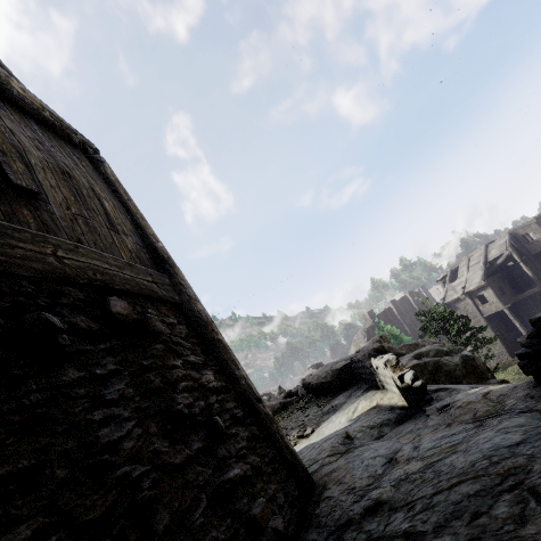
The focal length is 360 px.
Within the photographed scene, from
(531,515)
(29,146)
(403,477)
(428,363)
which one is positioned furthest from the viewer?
(428,363)

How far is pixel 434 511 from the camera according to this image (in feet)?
7.49

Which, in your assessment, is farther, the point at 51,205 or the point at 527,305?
the point at 527,305

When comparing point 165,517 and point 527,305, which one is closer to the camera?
point 165,517

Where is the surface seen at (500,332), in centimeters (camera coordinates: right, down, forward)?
(2222, 611, 3625)

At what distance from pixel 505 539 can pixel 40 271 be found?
303 cm

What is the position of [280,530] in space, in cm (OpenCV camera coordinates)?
(8, 203, 273)

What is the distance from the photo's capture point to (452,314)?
25521mm

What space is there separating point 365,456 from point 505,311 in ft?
122

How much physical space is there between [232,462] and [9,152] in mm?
3047

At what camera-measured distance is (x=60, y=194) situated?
330 cm

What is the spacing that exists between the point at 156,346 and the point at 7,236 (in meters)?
1.41

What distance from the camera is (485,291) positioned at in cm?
3590

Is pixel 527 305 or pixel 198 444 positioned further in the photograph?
pixel 527 305

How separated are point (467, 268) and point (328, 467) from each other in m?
40.6

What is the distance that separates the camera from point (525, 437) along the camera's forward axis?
2627 mm

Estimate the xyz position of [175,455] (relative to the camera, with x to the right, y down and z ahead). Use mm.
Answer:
(-648, 1263, 2382)

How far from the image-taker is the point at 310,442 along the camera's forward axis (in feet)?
21.1

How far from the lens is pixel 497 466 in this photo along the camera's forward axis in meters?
2.41

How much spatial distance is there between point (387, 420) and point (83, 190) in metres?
4.78

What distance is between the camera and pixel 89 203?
12.2ft

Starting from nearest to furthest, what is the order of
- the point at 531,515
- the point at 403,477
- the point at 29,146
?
the point at 531,515
the point at 403,477
the point at 29,146

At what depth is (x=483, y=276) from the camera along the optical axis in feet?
117
